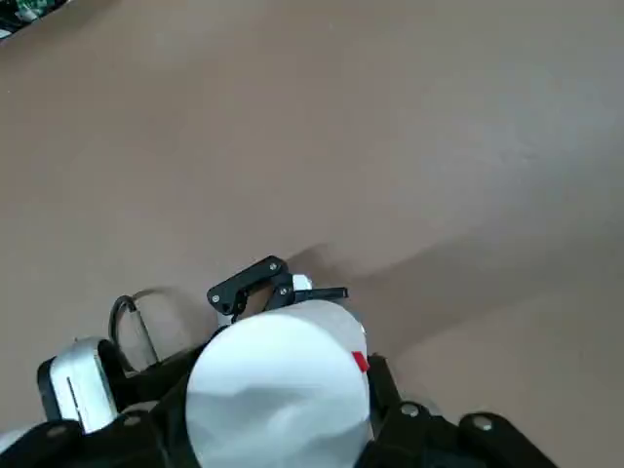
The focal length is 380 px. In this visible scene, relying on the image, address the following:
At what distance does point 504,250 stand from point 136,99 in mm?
338

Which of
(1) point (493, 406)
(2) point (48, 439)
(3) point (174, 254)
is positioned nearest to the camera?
(2) point (48, 439)

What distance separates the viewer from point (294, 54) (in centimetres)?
31.9

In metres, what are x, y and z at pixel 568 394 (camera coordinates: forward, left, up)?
(0.275, -0.188, -0.117)

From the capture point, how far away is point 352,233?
30.4 centimetres

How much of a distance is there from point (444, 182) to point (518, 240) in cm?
7.1

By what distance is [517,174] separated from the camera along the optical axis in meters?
0.288

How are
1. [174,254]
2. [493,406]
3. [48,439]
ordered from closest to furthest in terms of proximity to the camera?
[48,439]
[493,406]
[174,254]

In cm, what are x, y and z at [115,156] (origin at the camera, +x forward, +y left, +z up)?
(33.8, 17.8, 7.1)

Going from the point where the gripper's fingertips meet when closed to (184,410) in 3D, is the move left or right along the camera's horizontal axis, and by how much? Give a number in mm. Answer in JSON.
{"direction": "left", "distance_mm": 31}

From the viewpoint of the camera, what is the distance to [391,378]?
0.124 meters

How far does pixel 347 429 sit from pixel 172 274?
0.827 ft

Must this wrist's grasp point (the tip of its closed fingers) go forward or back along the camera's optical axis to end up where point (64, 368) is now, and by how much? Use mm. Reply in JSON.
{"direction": "forward", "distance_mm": 33}

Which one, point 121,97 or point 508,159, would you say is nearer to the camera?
point 508,159

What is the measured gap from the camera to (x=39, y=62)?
0.355 meters

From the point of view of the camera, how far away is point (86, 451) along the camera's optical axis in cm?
9.7

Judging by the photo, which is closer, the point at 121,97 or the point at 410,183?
the point at 410,183

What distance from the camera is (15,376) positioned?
1.115ft

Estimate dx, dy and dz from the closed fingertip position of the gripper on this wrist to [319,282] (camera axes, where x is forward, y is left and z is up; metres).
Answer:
(0.150, -0.013, 0.017)

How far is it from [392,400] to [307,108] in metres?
0.257

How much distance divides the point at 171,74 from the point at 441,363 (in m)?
0.334

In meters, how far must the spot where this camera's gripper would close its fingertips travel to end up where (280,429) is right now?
0.044

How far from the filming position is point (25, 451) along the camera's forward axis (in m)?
0.091

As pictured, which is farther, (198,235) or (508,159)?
(198,235)

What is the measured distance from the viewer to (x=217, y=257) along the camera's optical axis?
0.319m

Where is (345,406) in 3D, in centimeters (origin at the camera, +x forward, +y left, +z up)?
(11.1, -1.0, -5.0)

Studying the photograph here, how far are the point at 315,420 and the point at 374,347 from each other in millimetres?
194
